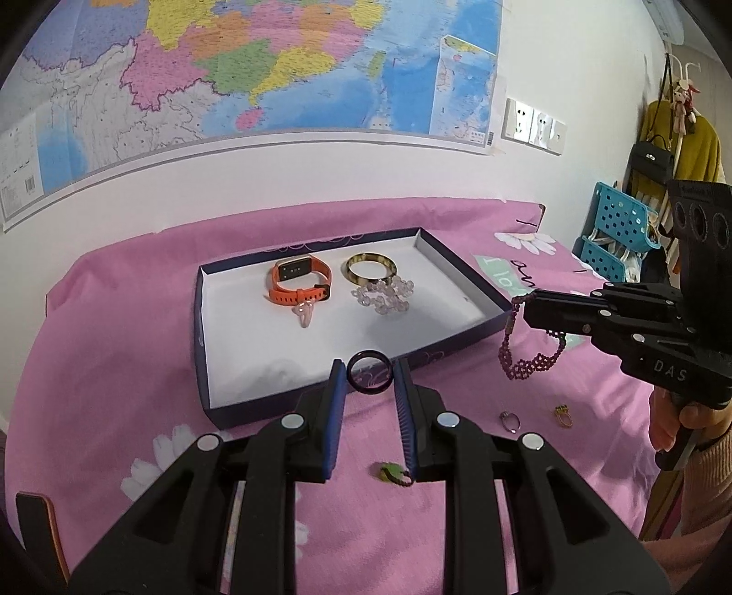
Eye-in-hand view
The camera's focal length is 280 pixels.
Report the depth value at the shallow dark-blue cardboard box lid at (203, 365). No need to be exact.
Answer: 0.19m
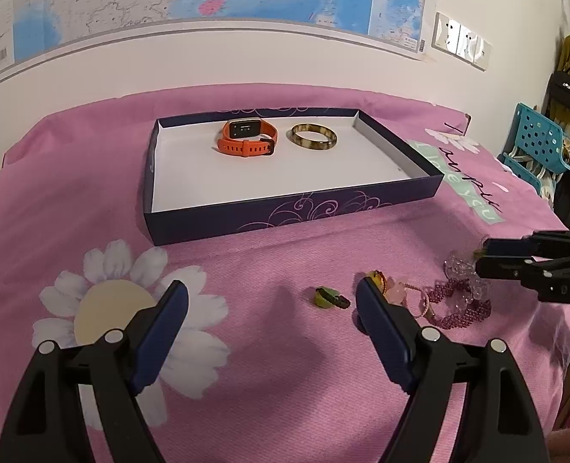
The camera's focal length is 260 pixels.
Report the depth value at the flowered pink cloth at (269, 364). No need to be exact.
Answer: 0.13m
